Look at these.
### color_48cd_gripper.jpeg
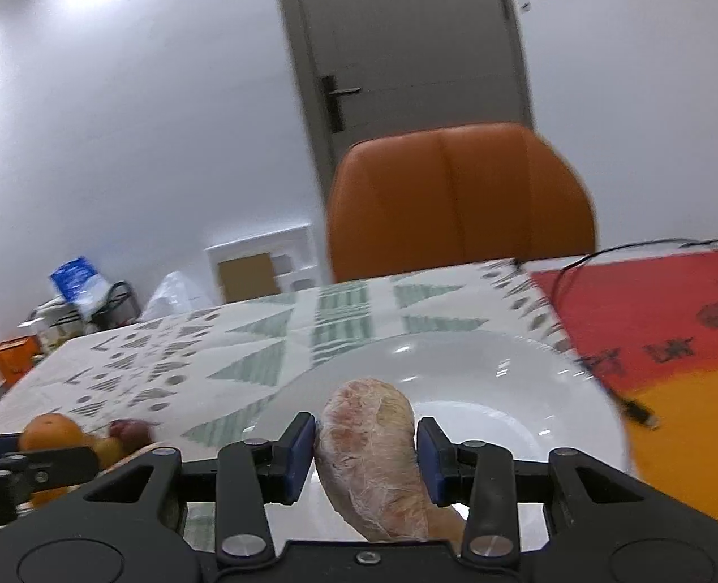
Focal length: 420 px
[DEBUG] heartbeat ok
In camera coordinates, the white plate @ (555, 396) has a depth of 22.2 centimetres.
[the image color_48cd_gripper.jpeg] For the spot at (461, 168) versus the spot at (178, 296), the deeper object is the spot at (178, 296).
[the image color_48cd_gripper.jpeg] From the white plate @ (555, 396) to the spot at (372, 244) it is 49.4 centimetres.
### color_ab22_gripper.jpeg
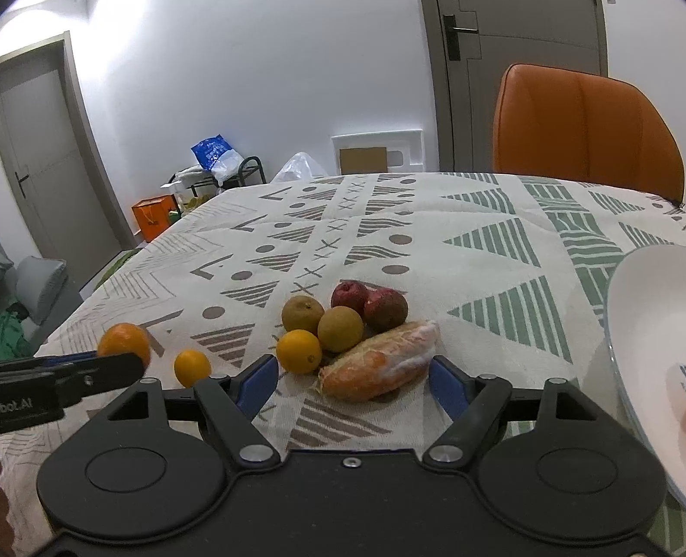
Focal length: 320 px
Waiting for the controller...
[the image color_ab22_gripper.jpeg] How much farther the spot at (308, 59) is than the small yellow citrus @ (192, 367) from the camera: 118.7 centimetres.
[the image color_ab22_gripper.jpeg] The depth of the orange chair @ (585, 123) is 46.5 centimetres.
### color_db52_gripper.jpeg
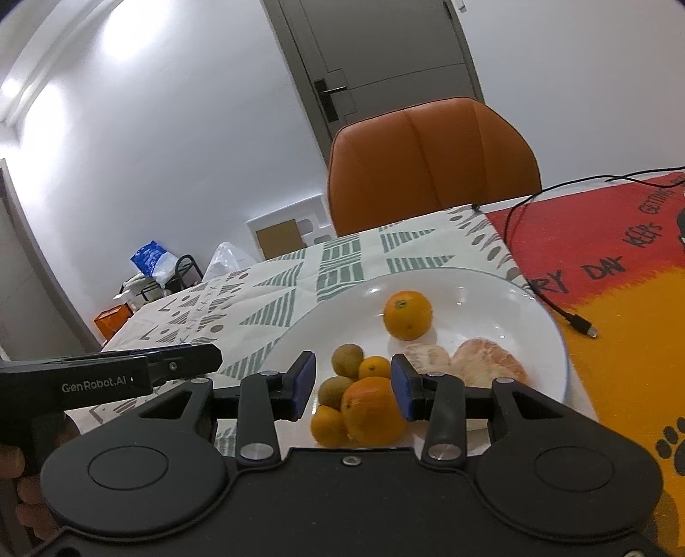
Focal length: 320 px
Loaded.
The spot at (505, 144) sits 60.0 centimetres from the camera.
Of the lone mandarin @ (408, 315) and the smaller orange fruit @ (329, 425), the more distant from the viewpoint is the lone mandarin.
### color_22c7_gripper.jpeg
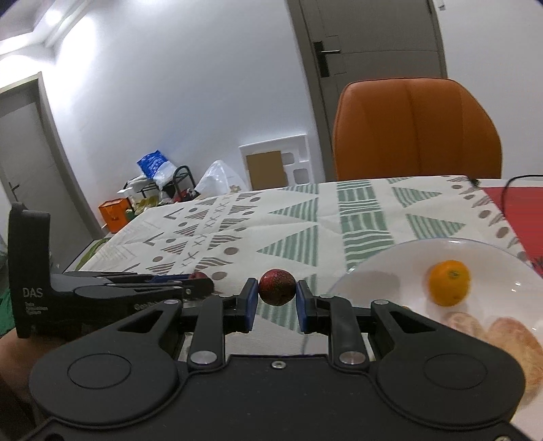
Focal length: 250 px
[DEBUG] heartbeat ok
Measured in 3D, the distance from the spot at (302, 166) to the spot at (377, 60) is 86.0 centimetres.
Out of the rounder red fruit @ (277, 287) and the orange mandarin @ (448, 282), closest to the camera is the rounder red fruit.
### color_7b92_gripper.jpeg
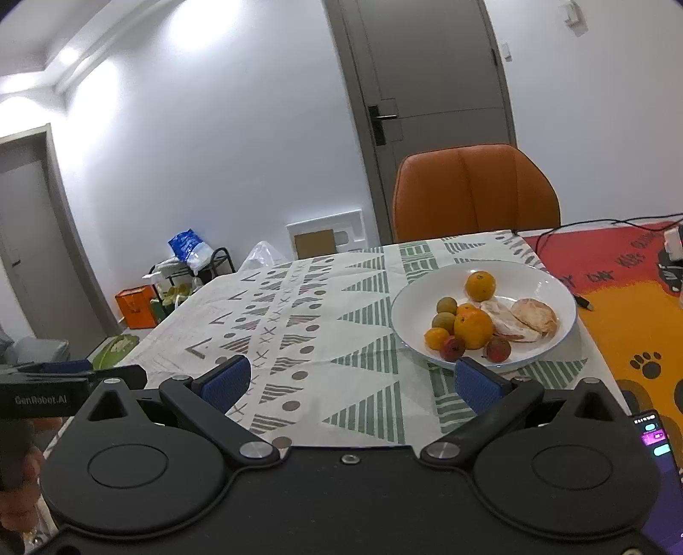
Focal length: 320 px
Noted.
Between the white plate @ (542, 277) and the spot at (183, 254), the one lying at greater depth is the spot at (183, 254).
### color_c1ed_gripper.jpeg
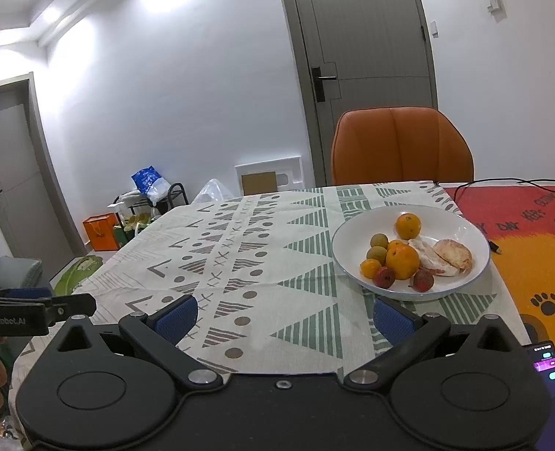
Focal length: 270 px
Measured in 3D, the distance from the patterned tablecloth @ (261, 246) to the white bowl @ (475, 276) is 31.7 centimetres.
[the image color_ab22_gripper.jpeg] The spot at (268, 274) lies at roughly 25.8 centimetres from the camera.
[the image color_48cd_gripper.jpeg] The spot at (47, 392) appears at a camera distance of 41.0 centimetres.
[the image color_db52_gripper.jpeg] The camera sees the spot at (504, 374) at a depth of 16.2 centimetres.
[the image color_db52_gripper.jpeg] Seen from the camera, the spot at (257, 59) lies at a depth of 130.0 centimetres.
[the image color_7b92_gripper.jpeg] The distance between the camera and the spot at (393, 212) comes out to 78.8 centimetres.
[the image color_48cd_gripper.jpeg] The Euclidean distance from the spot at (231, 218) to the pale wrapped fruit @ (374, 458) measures 174.3 centimetres.
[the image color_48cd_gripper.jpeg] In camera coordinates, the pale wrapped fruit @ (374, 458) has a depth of 11.1 centimetres.
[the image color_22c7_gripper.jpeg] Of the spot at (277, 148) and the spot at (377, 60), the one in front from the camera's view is the spot at (377, 60).
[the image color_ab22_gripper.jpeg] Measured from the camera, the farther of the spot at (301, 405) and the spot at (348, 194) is the spot at (348, 194).
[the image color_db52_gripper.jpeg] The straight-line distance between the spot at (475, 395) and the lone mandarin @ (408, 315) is 15.3 centimetres.
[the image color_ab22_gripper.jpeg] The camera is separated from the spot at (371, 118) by 147.7 centimetres.
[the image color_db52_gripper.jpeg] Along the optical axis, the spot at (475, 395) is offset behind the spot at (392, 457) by 2.9 centimetres.
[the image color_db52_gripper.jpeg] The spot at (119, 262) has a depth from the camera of 191.8 centimetres.
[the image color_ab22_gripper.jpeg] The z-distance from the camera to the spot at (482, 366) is 15.5 centimetres.
